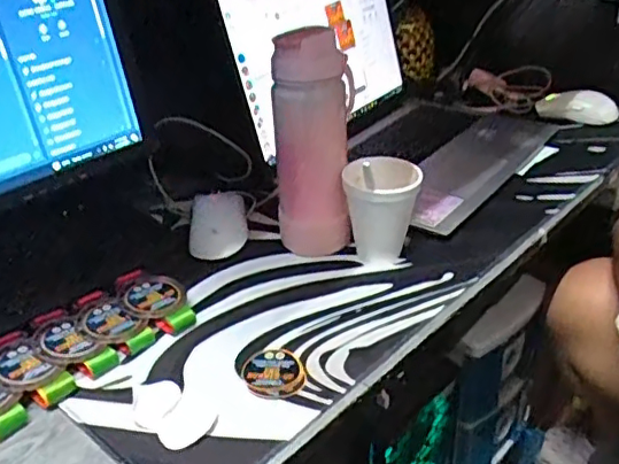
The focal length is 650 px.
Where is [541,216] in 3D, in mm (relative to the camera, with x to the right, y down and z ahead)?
(267, -18, 752)

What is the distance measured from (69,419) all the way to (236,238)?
26.8cm

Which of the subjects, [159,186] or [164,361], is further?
[159,186]

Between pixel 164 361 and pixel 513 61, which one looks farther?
pixel 513 61

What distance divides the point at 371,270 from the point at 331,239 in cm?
5.6

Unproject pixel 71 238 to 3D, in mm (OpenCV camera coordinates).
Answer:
(-247, 7, 678)

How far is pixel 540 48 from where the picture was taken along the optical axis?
3.329 feet

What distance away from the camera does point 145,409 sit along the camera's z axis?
1.663 feet

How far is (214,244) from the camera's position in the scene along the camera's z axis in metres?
0.689

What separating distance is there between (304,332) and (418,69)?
667mm

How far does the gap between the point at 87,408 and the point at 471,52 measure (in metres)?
0.819

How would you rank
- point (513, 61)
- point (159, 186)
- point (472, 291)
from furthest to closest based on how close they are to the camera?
1. point (513, 61)
2. point (159, 186)
3. point (472, 291)

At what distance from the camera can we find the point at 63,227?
676mm

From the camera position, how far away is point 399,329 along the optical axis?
578 mm

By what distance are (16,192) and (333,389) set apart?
0.376 meters

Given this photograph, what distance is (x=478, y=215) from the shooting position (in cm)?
73.9

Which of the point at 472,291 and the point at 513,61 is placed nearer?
the point at 472,291

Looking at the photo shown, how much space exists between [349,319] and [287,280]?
0.083 m

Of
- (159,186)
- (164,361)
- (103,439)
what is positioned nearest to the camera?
(103,439)

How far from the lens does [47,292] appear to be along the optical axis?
64.7 centimetres

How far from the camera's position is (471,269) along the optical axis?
66.1 cm

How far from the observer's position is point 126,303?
0.601m

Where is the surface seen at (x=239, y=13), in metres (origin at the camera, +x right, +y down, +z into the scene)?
(-0.085, -0.266, 0.793)
